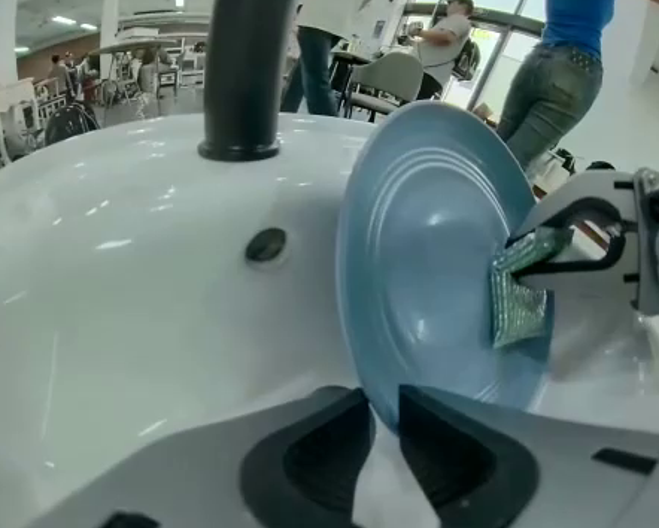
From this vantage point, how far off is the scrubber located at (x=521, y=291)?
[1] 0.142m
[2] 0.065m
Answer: 1
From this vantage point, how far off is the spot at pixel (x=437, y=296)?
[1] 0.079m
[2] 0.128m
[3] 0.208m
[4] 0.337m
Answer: 2
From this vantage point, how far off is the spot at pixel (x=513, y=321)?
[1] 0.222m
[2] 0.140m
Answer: 2
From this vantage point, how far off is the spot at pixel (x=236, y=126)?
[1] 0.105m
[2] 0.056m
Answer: 1
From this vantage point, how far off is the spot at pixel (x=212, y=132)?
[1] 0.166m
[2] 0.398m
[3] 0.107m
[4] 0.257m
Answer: 3
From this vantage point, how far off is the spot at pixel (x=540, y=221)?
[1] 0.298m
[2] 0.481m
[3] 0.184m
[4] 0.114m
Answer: 4
